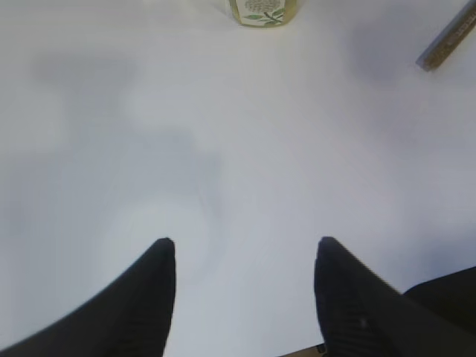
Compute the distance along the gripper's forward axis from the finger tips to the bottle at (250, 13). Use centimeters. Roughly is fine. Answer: 24 cm.
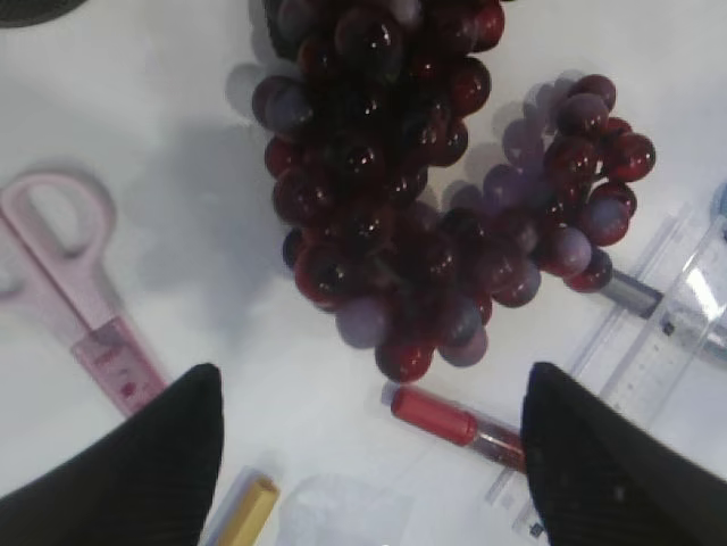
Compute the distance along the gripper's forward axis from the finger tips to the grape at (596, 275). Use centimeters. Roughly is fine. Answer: 9 cm.
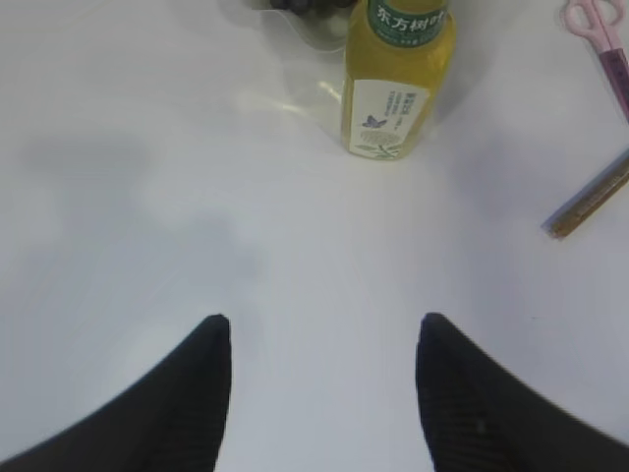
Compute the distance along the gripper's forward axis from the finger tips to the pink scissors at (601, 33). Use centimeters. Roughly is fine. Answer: 33 cm.
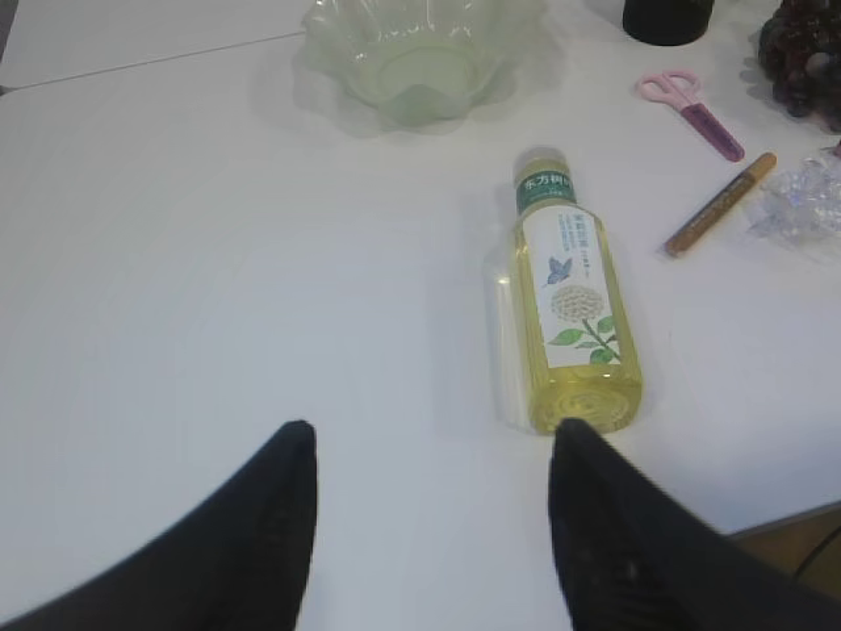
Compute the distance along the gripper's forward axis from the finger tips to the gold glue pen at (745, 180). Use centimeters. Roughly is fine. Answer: 38 cm.
